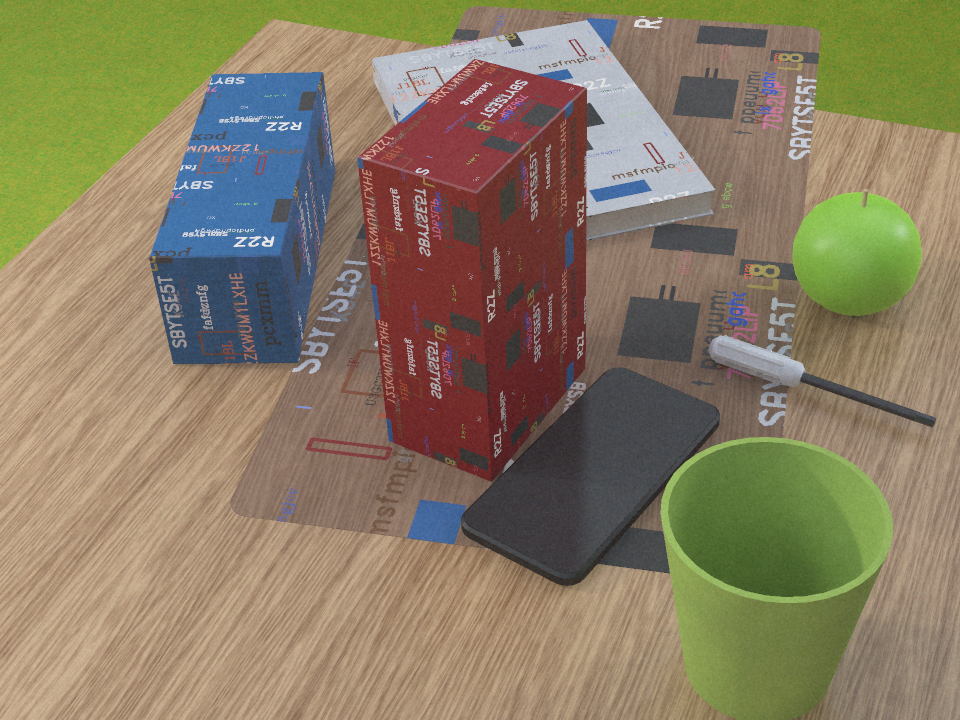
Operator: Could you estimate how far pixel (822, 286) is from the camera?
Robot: 810 mm
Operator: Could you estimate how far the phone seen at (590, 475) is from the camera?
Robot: 737 mm
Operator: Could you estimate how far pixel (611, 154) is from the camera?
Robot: 942 mm
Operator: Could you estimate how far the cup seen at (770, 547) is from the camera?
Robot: 657 mm
